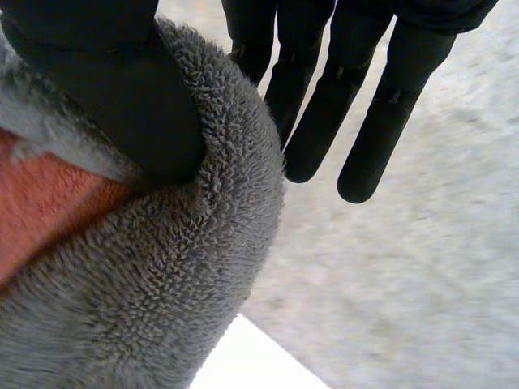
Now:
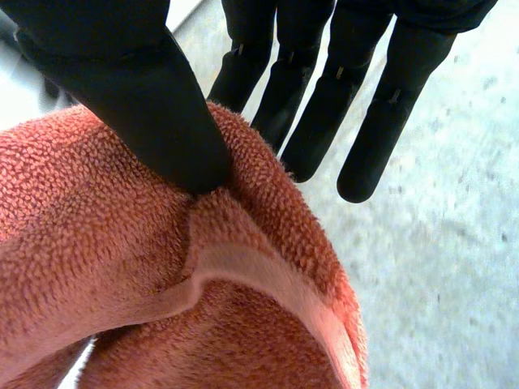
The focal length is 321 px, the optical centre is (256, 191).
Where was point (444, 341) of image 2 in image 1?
[451, 222]
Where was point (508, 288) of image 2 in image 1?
[514, 169]
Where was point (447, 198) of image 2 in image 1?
[459, 87]
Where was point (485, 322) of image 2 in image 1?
[489, 201]
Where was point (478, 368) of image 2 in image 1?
[480, 240]
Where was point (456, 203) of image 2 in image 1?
[468, 91]
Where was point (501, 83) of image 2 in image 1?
out of view
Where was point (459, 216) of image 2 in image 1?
[470, 104]
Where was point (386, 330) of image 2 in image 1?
[398, 218]
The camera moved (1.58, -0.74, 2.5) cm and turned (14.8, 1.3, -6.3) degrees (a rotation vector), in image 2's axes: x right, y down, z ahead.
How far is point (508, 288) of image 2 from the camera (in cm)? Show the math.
Match in image 1: (514, 169)
Lens distortion: small
Without the rotation = (514, 169) rotated by (-14.8, -1.3, 6.3) degrees = (505, 281)
Parallax in y = 281 − 288 = -7 px, too small to triangulate
Depth ≈ 51.2 cm
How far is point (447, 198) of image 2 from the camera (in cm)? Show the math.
Match in image 1: (459, 87)
Lens distortion: small
Without the rotation = (459, 87) rotated by (-14.8, -1.3, 6.3) degrees = (447, 195)
Parallax in y = 195 − 198 = -3 px, too small to triangulate
Depth ≈ 57.8 cm
